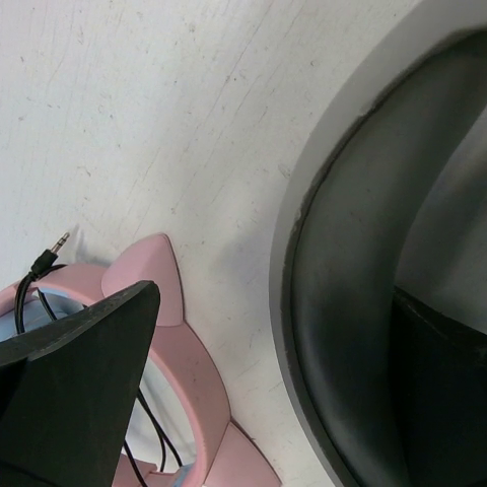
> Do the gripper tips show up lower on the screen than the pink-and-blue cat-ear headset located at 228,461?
no
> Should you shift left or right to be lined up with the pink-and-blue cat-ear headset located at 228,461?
left
